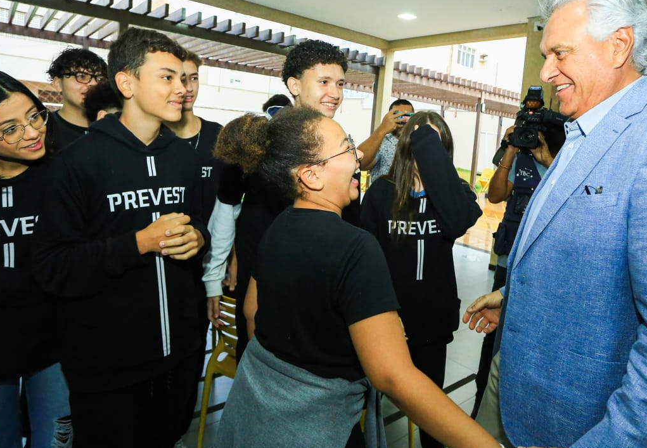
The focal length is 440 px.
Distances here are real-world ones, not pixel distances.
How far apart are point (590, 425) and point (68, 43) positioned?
20.3 ft

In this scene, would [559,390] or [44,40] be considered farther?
[44,40]

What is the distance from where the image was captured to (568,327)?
1035 millimetres

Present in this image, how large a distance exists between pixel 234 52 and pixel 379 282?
649 centimetres

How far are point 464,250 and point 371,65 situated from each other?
3618 mm

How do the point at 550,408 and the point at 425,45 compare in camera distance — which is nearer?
the point at 550,408

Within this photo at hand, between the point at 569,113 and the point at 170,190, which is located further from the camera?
the point at 170,190

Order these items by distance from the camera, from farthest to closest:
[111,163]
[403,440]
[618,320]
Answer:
1. [403,440]
2. [111,163]
3. [618,320]

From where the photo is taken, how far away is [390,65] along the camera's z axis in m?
7.79

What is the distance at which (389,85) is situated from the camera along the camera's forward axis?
7.84 meters

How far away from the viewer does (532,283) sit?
110 cm

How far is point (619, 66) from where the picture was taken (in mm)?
1023

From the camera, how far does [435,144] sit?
1.91m

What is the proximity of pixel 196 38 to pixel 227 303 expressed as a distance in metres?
4.61

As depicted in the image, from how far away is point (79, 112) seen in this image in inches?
101

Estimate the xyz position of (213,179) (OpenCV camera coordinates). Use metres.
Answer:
(-0.52, -0.21, 2.05)

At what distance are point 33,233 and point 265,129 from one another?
88 cm

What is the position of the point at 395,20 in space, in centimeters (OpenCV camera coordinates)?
(106, -300, 633)

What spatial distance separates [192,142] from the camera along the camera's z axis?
8.69ft

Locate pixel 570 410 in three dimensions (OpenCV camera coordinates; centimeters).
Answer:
(58, 43, 105)

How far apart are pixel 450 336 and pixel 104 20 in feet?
17.6

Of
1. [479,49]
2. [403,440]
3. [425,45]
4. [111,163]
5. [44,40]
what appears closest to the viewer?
[111,163]

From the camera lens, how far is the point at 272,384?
110 centimetres
